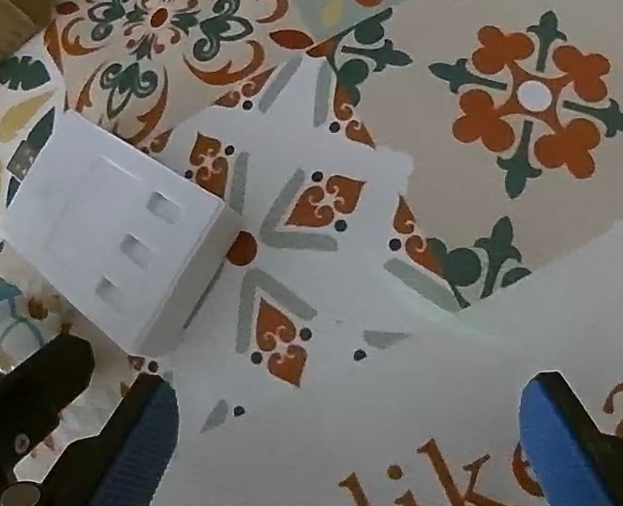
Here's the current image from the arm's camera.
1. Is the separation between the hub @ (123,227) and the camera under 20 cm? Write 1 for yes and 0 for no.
1
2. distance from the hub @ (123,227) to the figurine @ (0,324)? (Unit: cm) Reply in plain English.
The estimated distance from the figurine @ (0,324) to the hub @ (123,227) is 4.9 cm.
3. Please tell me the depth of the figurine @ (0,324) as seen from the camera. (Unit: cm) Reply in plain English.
Relative to the camera, the figurine @ (0,324) sits at a depth of 14.8 cm.
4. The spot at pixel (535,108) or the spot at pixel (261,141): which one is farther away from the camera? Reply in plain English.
Between the spot at pixel (261,141) and the spot at pixel (535,108), the one that lies farther from the camera is the spot at pixel (261,141).
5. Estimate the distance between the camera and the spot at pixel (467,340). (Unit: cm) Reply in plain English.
Seen from the camera, the spot at pixel (467,340) lies at a depth of 13.1 cm.
